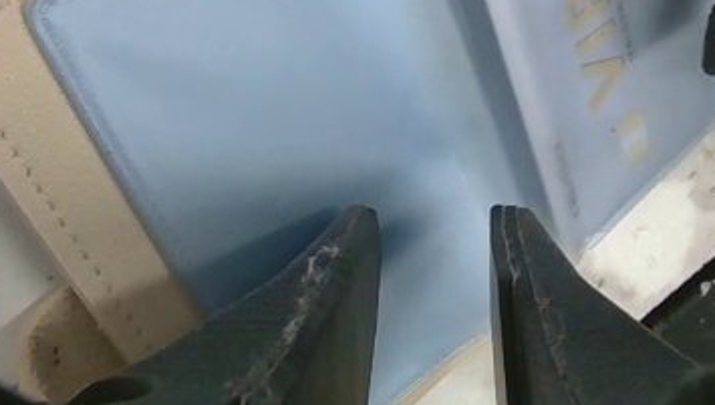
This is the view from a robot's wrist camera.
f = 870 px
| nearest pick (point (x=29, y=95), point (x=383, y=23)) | point (x=29, y=95) |
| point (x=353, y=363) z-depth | 12.1 cm |
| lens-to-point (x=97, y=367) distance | 13.8 cm |
